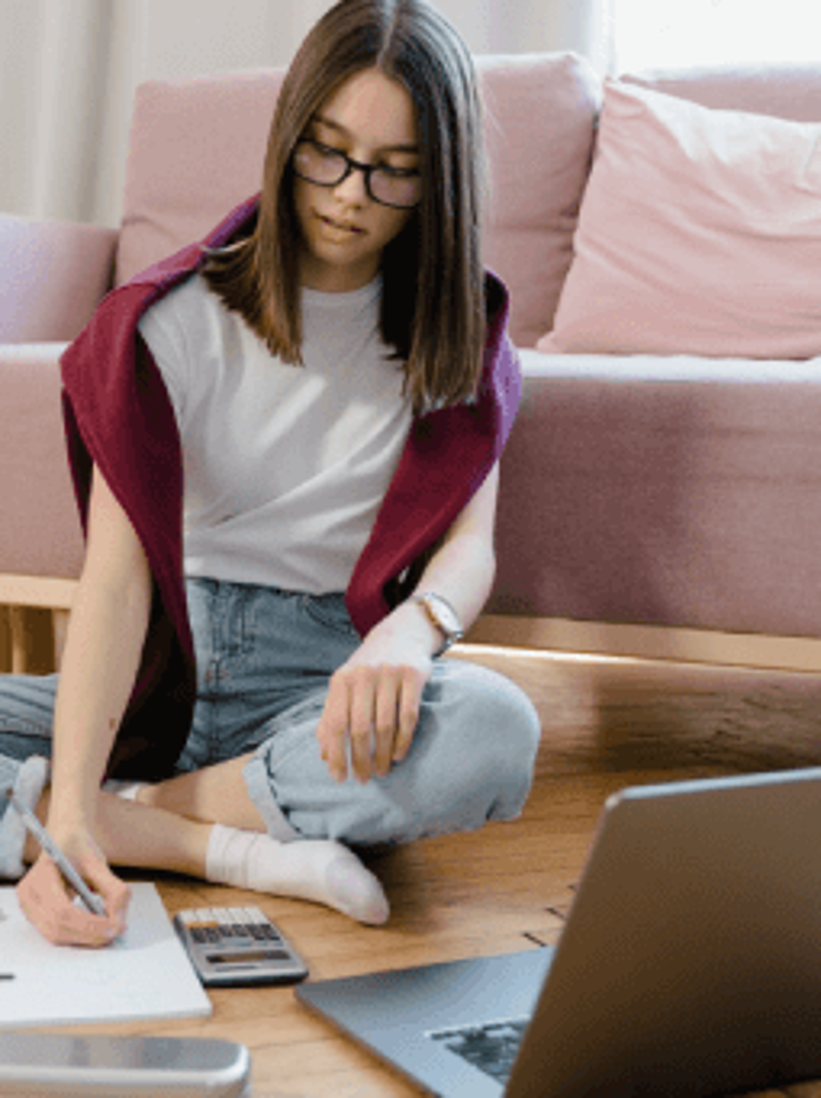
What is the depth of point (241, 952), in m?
1.082
